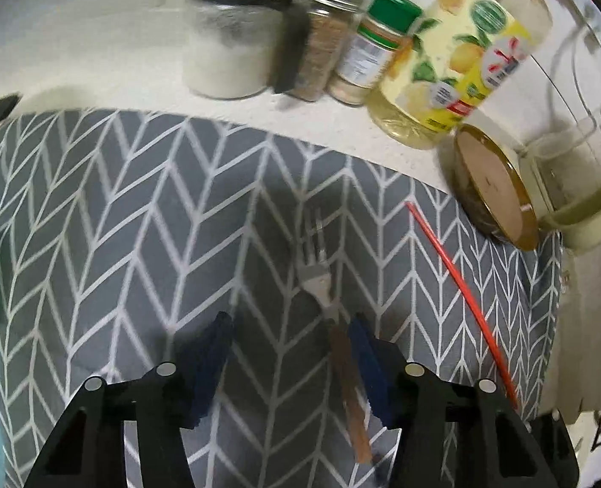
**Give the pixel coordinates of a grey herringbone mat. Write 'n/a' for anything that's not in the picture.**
column 130, row 219

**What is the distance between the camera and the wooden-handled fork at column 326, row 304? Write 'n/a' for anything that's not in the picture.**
14.3 cm

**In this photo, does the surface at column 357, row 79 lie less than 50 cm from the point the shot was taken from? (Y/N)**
Y

